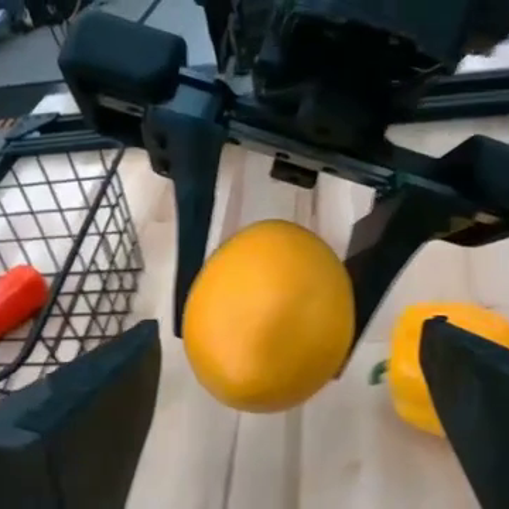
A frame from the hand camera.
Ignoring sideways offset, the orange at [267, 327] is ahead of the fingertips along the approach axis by 1.7 cm.
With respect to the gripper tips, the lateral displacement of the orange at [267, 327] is 0.6 cm left.
